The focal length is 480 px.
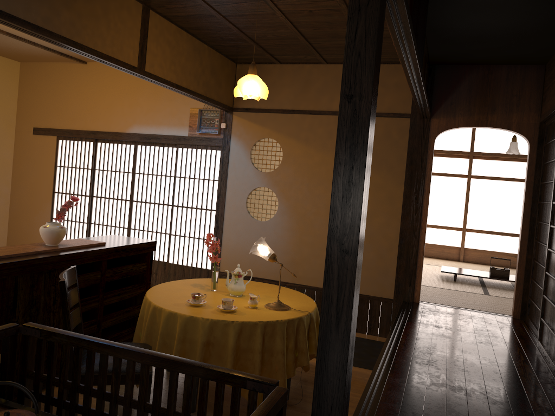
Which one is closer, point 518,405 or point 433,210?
point 518,405

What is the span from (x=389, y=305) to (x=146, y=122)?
386 centimetres

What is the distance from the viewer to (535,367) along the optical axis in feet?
11.4

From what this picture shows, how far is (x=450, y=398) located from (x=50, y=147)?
625 cm

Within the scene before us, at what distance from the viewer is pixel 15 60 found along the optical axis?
704cm

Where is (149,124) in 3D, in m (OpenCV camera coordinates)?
(-1.70, -0.92, 6.38)

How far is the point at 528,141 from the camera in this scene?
4871 mm

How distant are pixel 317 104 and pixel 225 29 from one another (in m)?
1.47

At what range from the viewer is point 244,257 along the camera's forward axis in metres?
5.91

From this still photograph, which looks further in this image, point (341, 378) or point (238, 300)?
point (238, 300)

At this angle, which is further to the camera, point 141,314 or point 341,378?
point 141,314

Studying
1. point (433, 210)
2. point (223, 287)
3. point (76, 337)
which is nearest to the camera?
point (76, 337)

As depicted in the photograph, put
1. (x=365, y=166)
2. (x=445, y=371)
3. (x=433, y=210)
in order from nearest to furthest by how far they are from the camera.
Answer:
(x=365, y=166) < (x=445, y=371) < (x=433, y=210)

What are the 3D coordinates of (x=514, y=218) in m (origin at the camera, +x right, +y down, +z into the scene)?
(6.20, 0.64, 12.58)

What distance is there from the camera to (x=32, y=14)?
10.2 feet

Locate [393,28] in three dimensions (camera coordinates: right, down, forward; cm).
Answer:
(59, -84, 245)

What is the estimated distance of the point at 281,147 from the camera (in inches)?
227

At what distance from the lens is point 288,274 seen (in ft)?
18.8

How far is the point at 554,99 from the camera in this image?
4239mm

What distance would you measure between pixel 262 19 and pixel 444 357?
316 centimetres

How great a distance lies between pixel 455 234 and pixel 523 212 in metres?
8.43

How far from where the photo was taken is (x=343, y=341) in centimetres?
156

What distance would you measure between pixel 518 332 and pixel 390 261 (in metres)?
1.43
